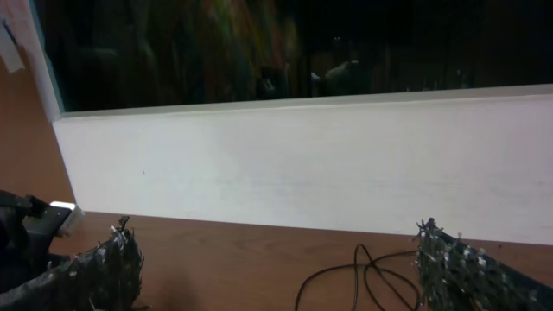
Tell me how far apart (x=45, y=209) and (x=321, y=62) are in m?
0.68

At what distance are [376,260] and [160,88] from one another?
0.82 metres

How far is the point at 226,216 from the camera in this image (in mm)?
902

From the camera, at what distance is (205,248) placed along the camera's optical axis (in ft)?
2.58

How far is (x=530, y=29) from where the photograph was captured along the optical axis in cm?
62.7

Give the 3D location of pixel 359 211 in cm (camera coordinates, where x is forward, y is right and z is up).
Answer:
(77.9, 23.9, -15.8)

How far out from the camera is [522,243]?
0.68m

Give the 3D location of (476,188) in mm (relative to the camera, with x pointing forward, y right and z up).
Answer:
(685, 500, -85)

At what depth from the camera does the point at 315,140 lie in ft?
2.48

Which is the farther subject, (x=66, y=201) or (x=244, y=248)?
(x=66, y=201)

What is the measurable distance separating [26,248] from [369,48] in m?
0.78

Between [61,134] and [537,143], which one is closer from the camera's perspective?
[537,143]

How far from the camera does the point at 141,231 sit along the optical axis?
902 mm

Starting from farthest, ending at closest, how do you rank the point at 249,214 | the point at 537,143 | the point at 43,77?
the point at 43,77 → the point at 249,214 → the point at 537,143

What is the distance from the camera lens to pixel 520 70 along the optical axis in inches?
25.57

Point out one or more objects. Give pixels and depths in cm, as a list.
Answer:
- white wall [294,164]: 79.0 cm

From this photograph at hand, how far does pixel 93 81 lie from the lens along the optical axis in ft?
3.21

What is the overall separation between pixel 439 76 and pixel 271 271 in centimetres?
63.8
